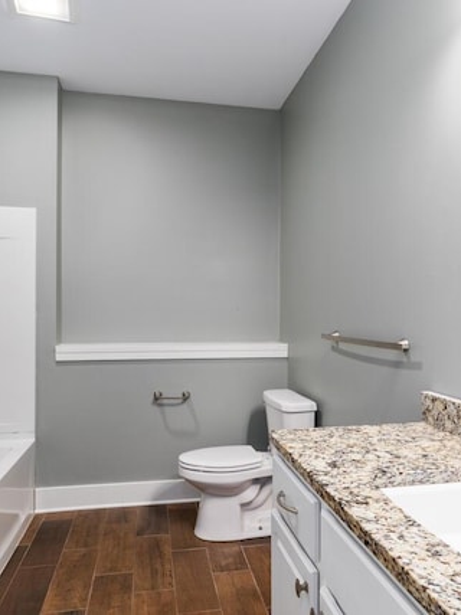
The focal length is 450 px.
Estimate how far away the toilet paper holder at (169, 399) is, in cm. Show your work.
Endpoints: (152, 397), (190, 397)
True size: about 24.6 cm
Apparent size = 190 - 152 = 38 px
Depth = focal length * true size / apparent size = 450 * 24.6 / 38 = 291.3 cm
